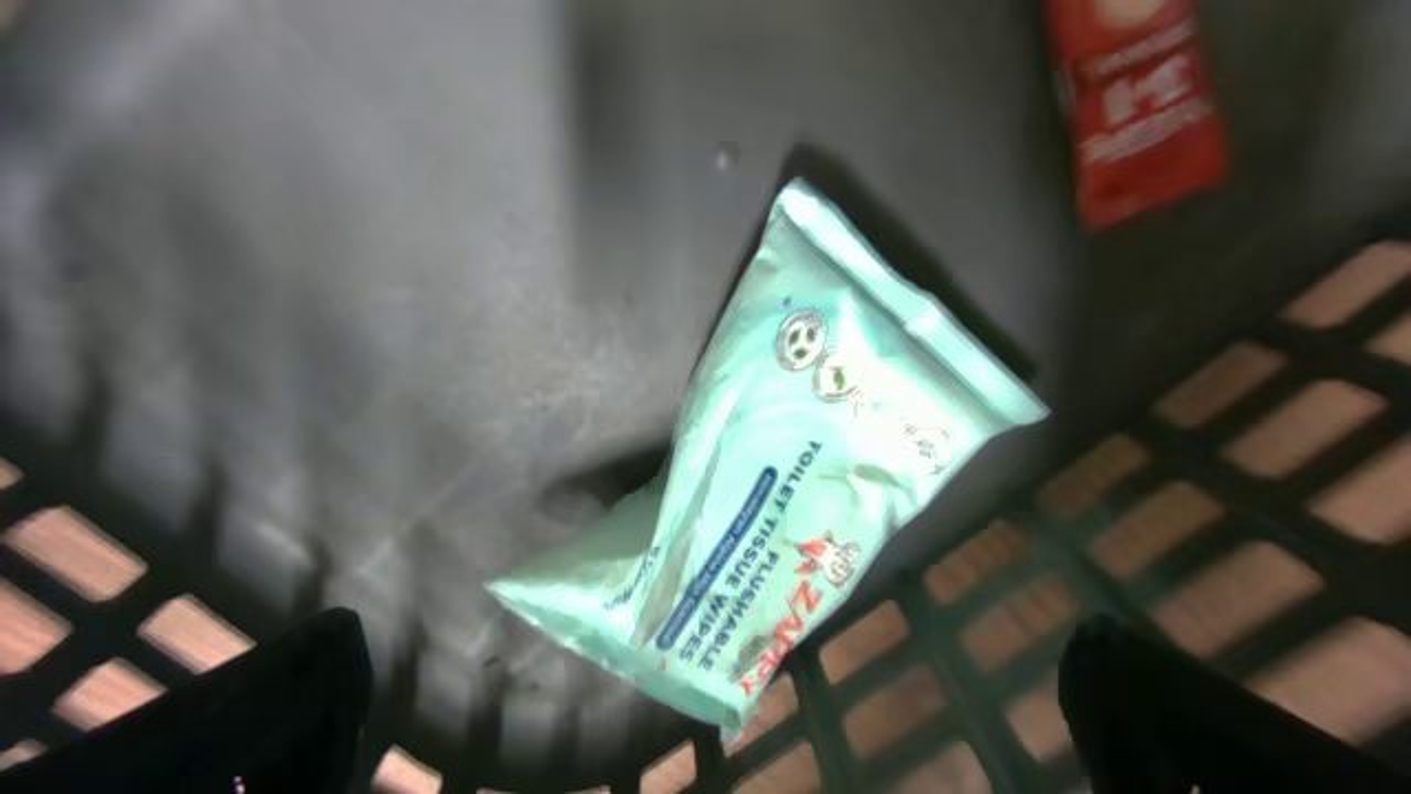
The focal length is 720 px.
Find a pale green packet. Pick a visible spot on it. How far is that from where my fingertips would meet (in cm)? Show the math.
Where the fingertips would meet: at (703, 651), depth ≈ 9.5 cm
Pale green packet: at (849, 398), depth ≈ 16.9 cm
Ahead = object depth - fingertip depth = 16.9 - 9.5 = 7.4 cm
Right of the fingertips ≈ 3.4 cm
Down from the fingertips ≈ -3.4 cm
Straight-line distance = sqrt(ahead^2 + right^2 + down^2) = sqrt(7.4^2 + 3.4^2 + (-3.4)^2) = 8.8 cm
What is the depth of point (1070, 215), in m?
0.176
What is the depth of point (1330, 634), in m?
0.122
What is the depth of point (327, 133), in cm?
16.5
